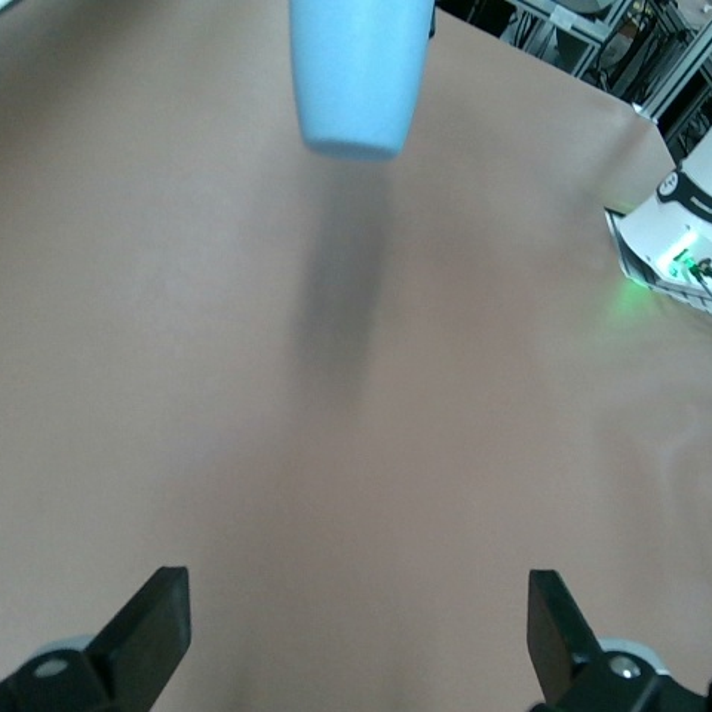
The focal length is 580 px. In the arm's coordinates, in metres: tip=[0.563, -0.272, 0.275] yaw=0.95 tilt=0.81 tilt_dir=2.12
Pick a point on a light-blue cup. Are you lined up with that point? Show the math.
Light-blue cup: at (358, 51)
Spot straight below the gripper: (224, 702)
Error right in the picture ≈ -0.013 m, after correcting for the viewing angle (in raw pixels, the point is right of the landing spot)
Error up in the picture ≈ 0.285 m
Picture right, in the arm's axes = (cos(yaw), sin(yaw)) = (cos(0.95), sin(0.95)) = (0.582, 0.813)
Picture up, in the arm's axes = (-sin(yaw), cos(yaw)) = (-0.813, 0.582)
Move = error right × picture right + error up × picture up = -0.013 × (0.582, 0.813) + 0.285 × (-0.813, 0.582) = (-0.239, 0.155) m
New position = tip + move = (0.563, -0.272) + (-0.239, 0.155) = (0.324, -0.117) m
Length of the move = √((-0.239)² + 0.155²) = 0.285 m
Lined up (within 0.02 m)? 0.285 ≥ 0.02, so no
